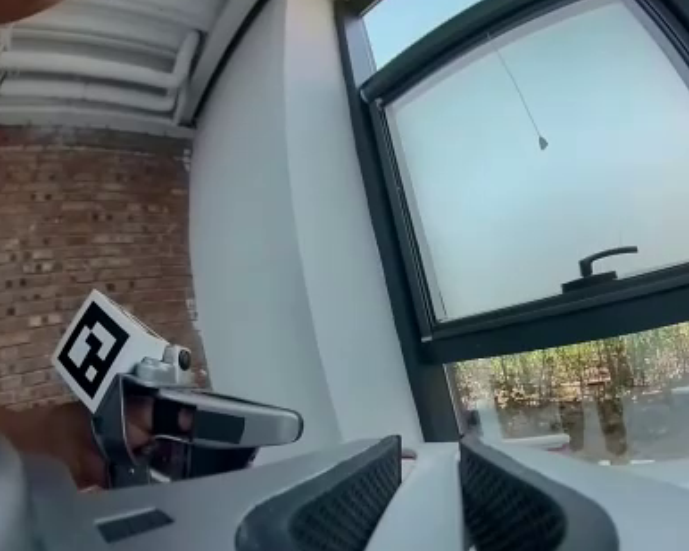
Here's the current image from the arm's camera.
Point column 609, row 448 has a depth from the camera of 36.9cm.
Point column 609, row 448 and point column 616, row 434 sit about 4.8cm from each other.
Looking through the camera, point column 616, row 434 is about 36.1cm away.
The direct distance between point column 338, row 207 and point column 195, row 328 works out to 113.2cm.
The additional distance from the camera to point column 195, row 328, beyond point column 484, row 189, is 79.0cm.
